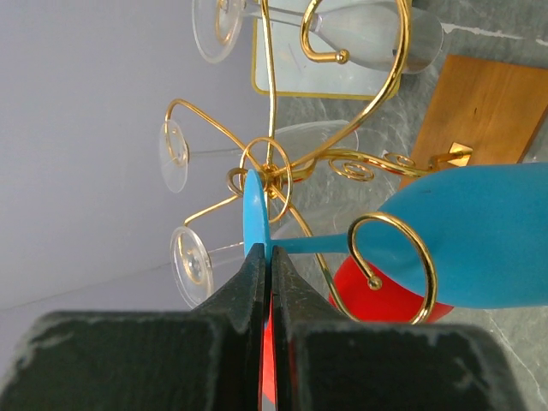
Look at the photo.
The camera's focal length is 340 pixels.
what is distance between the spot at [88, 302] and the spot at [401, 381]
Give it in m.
It comes to 0.686 metres.
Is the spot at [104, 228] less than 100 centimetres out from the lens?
yes
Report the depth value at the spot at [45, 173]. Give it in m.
The camera is 0.497 metres from the spot at [45, 173].
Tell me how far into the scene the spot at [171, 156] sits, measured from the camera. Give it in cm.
It's about 28.9 centimetres away.
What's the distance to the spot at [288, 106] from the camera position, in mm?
It's roughly 659 millimetres from the lens.
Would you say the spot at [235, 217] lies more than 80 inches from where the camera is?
no
